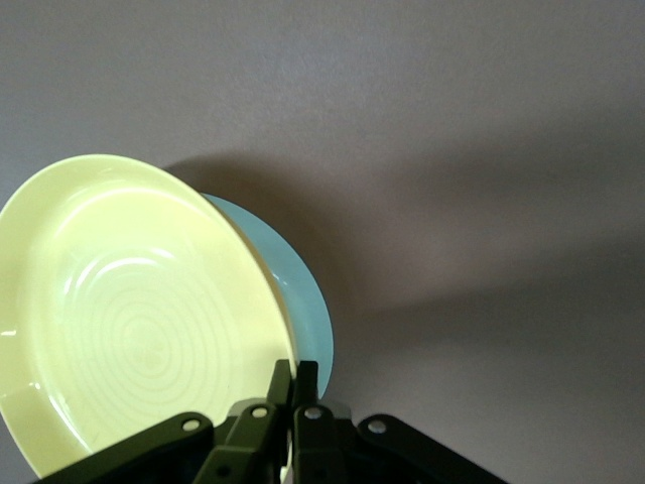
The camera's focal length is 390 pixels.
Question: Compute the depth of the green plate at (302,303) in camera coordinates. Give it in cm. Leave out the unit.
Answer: 22.0

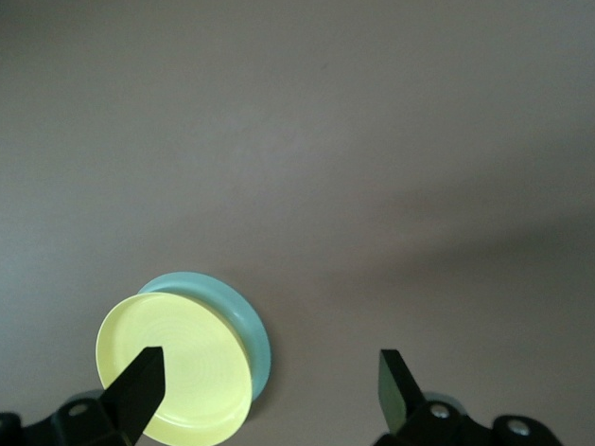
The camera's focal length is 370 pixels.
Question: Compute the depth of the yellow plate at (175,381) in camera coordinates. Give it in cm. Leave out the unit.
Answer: 41.7

